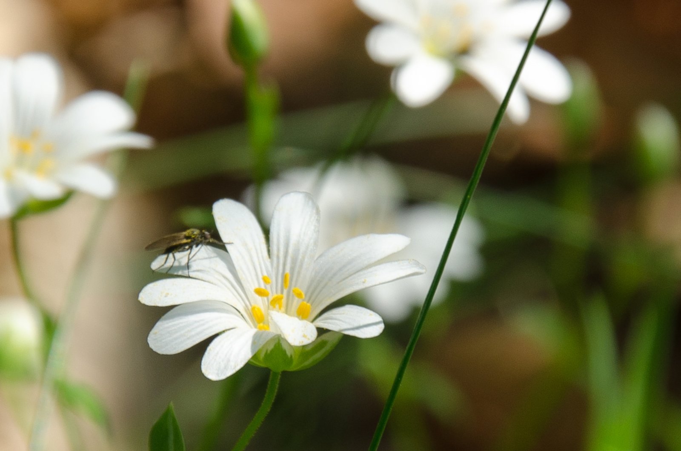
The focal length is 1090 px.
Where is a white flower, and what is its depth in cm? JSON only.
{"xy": [268, 286], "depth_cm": 9.2}
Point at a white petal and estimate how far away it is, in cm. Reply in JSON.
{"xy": [294, 241], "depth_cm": 8.9}
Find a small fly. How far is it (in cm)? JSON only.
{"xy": [182, 244], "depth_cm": 8.9}
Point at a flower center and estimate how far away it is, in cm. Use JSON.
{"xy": [280, 300], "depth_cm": 9.0}
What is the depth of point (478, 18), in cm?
12.5
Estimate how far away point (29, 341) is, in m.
0.120
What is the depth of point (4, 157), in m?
0.115
